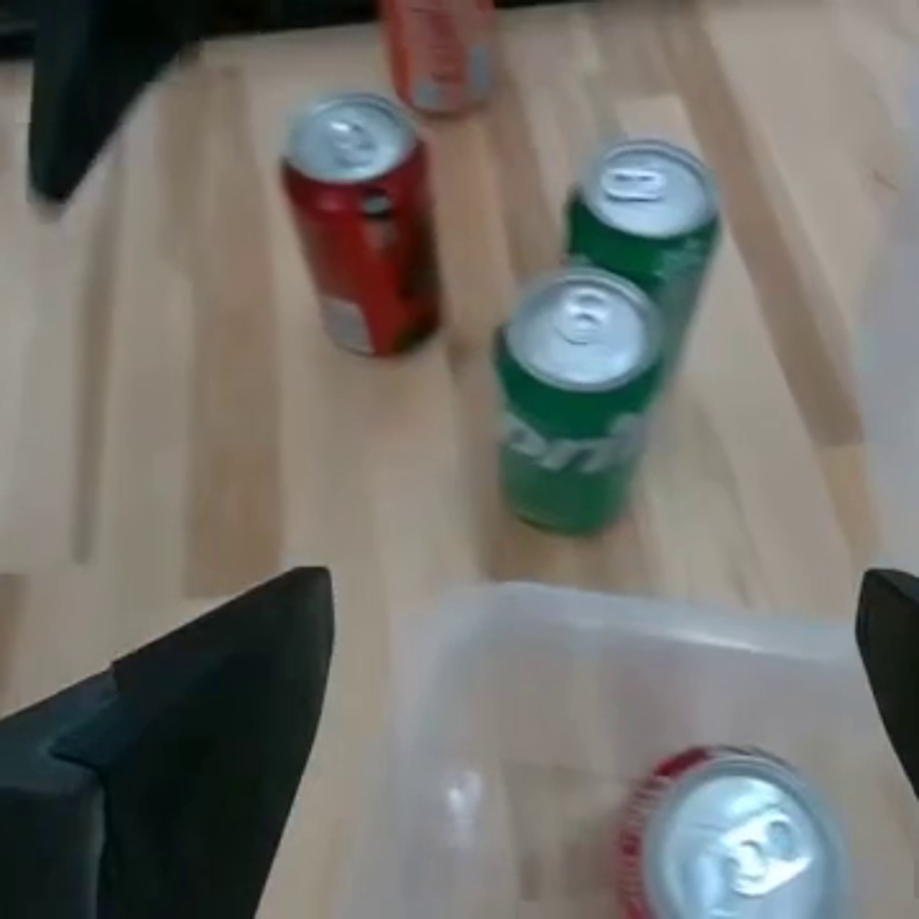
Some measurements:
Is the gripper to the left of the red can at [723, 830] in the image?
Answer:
Yes
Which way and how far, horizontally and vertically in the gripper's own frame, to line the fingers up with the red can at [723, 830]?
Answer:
Right 4.3 cm / down 10.9 cm
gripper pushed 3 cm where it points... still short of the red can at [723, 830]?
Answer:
Yes
